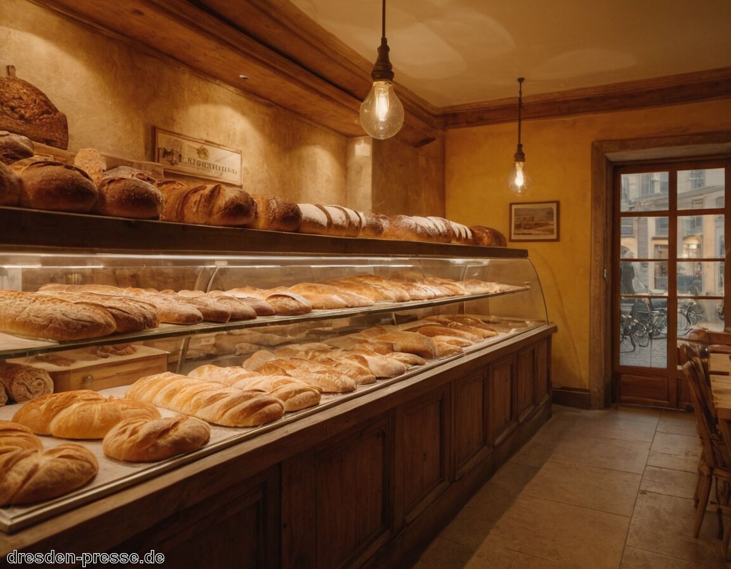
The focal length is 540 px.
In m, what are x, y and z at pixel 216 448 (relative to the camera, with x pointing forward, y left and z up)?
(1.72, 0.48, -0.52)

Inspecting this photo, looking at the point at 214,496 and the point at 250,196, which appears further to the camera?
the point at 250,196

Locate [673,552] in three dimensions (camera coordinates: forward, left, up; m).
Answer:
(2.93, -1.69, -1.47)

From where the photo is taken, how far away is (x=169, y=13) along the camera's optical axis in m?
2.84

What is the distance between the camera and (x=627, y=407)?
600 cm

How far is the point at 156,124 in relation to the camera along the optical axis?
3.32 metres

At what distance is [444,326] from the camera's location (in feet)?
14.1

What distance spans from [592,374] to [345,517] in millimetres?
4455

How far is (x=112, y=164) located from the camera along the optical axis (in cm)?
243

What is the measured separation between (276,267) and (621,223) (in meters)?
4.72

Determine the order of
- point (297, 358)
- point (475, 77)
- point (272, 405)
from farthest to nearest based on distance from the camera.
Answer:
point (475, 77)
point (297, 358)
point (272, 405)

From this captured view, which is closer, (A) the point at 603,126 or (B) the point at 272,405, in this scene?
(B) the point at 272,405

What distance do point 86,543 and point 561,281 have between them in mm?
5605

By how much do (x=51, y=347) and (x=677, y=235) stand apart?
6.11m

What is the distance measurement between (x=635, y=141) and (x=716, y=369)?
2.87 m

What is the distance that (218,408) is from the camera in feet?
6.29

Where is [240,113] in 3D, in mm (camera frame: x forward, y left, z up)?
(3943, 919, 1255)

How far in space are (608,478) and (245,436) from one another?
3.20 metres

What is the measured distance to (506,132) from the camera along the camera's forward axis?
246 inches

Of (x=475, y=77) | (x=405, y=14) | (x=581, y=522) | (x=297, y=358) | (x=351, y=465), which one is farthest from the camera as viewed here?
(x=475, y=77)

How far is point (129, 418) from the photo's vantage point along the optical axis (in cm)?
172

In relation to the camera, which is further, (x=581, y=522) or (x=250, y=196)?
(x=581, y=522)

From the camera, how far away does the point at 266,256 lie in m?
2.56
